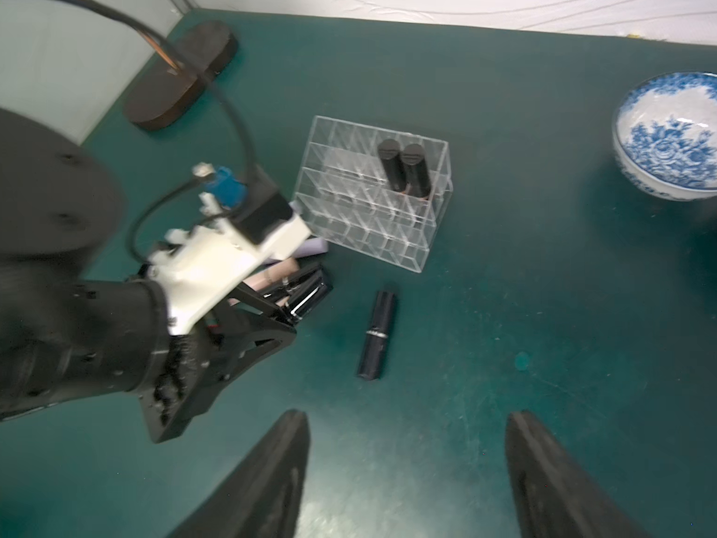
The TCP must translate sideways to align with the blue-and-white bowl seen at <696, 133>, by 27.6 centimeters to the right.
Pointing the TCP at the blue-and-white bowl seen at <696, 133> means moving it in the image up.
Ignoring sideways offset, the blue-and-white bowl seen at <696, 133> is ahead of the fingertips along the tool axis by 25.0 centimeters.
